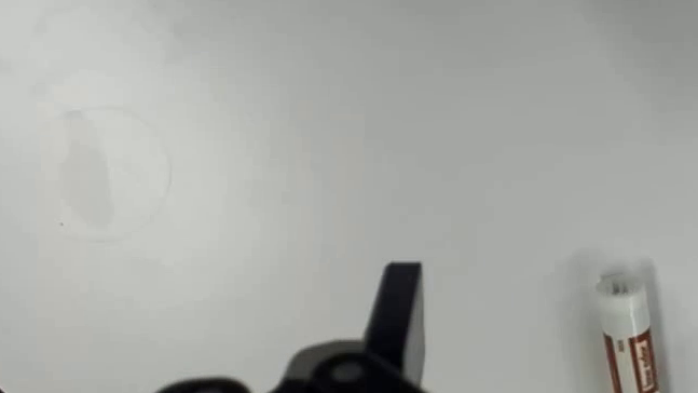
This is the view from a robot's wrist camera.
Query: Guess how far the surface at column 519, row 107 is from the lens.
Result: It's 27.0 centimetres away.
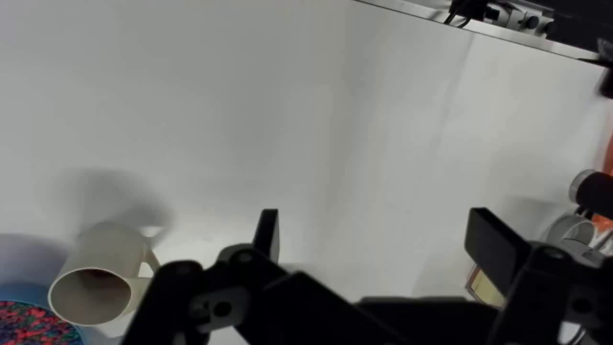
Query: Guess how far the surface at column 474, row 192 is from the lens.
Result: It's 60.6 centimetres away.
